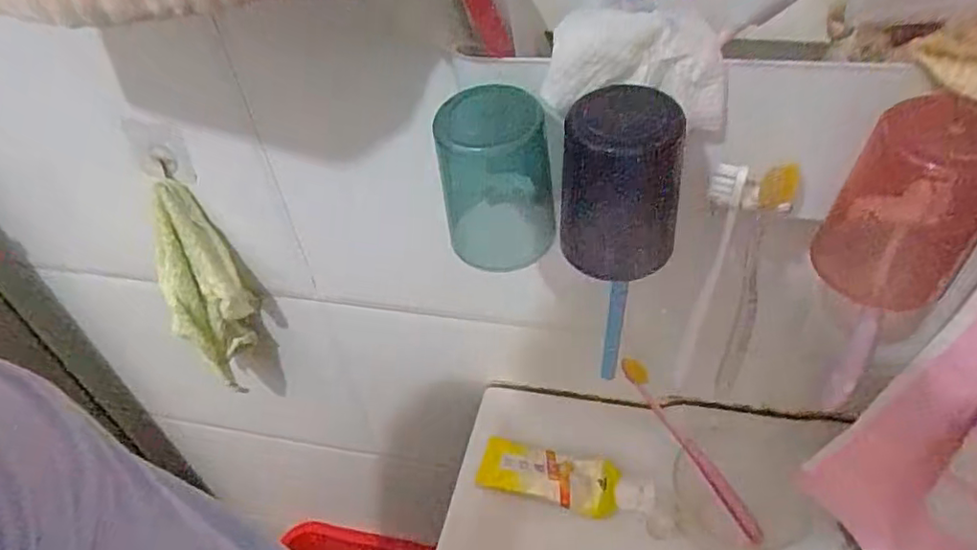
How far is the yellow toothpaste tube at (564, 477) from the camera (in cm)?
54.3
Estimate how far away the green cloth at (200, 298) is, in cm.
58.6
